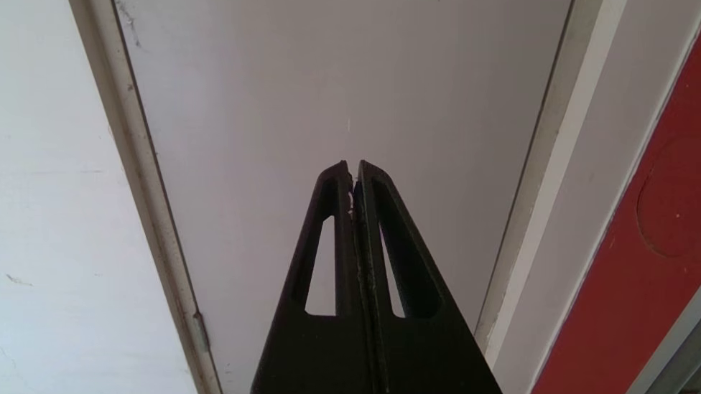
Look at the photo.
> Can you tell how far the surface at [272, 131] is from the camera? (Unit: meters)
0.589 m.
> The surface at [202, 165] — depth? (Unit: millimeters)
612 mm.
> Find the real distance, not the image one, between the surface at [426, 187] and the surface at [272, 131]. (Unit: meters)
0.227 m.
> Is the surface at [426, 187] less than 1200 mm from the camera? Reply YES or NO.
YES.
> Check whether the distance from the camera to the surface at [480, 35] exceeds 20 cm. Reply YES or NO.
YES.
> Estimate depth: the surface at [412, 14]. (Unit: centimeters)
51.9 cm.
